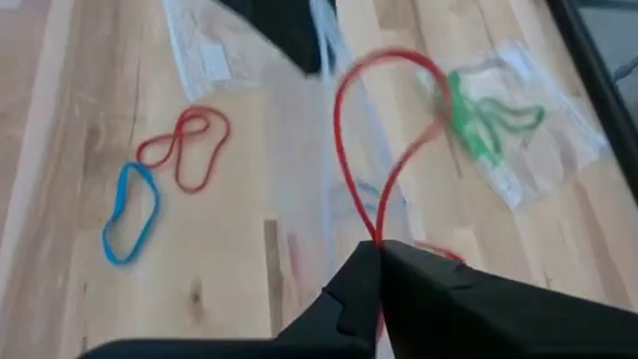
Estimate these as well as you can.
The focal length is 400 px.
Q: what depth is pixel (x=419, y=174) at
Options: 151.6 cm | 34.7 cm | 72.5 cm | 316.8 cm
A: 34.7 cm
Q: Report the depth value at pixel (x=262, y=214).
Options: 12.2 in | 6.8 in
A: 12.2 in
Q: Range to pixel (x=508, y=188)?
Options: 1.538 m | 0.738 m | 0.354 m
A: 0.354 m
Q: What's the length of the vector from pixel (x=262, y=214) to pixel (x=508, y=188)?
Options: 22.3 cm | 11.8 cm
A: 22.3 cm
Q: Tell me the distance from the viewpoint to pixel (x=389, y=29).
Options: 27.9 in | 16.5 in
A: 16.5 in
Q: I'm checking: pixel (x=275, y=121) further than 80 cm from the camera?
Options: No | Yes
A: No
